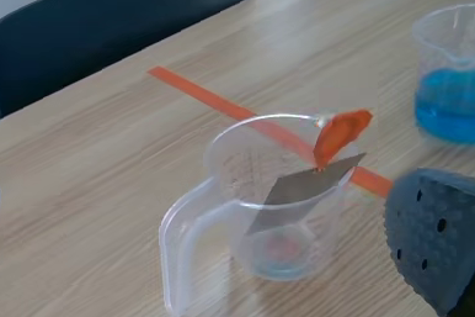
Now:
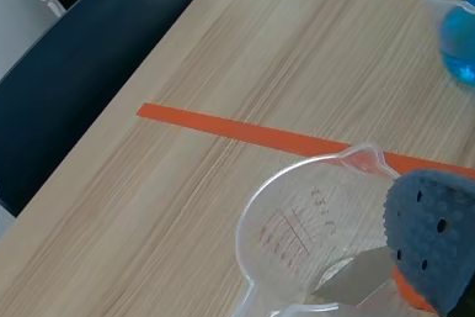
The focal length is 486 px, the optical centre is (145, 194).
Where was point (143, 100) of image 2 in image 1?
[157, 64]
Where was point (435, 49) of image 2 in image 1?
[411, 102]
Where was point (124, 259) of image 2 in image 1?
[93, 172]
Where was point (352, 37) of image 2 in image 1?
[351, 74]
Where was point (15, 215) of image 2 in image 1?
[2, 119]
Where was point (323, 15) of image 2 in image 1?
[334, 51]
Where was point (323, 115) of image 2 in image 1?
hidden
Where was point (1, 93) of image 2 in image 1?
[36, 10]
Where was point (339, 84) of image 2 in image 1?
[326, 102]
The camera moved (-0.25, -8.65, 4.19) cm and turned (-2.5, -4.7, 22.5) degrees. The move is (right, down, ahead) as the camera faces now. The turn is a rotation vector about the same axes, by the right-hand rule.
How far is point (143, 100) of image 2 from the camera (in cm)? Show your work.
Same point in image 1: (157, 64)
Lens distortion: small
With the camera's turn undone = (157, 64) rotated by (2.5, 4.7, -22.5) degrees = (141, 39)
Disparity in y = 39 − 100 = -61 px
Pixels from centre = 39 − 194 = -155 px
Depth = (focal length × move down − pixels from centre × move ahead) ÷ disparity = (486 × (-8.65) − (-155) × 4.19) ÷ (-61) = (-4203.9 − (-649.45)) ÷ (-61) = -3554.45 ÷ (-61) = 58.3 cm
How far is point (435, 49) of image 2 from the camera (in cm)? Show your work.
Same point in image 1: (411, 102)
Lens distortion: small
With the camera's turn undone = (411, 102) rotated by (2.5, 4.7, -22.5) degrees = (404, -34)
Disparity in y = -34 − 49 = -83 px
Pixels from centre = -34 − 194 = -228 px
Depth = (focal length × move down − pixels from centre × move ahead) ÷ disparity = (486 × (-8.65) − (-228) × 4.19) ÷ (-83) = (-4203.9 − (-955.32)) ÷ (-83) = -3248.58 ÷ (-83) = 39.1 cm
